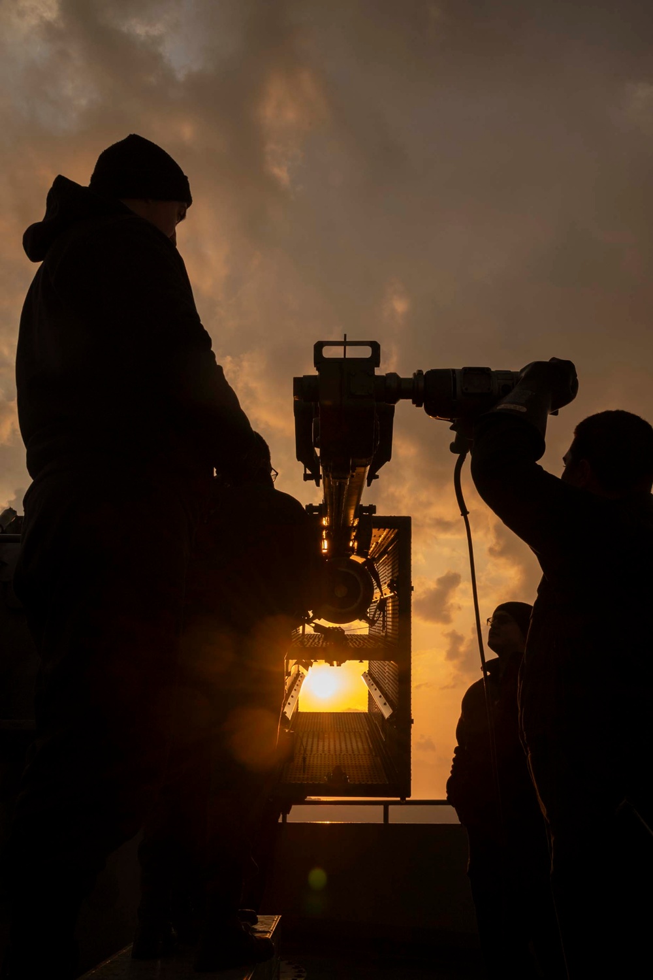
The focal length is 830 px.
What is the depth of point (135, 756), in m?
1.477
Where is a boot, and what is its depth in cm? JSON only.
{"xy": [231, 948], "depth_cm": 205.1}
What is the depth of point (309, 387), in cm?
195.0
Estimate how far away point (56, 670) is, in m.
1.456
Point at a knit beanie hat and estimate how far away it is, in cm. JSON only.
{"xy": [139, 172], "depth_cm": 198.0}
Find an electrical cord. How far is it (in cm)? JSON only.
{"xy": [478, 624], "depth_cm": 199.8}
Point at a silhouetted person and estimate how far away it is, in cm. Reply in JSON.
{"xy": [226, 719], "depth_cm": 241.8}
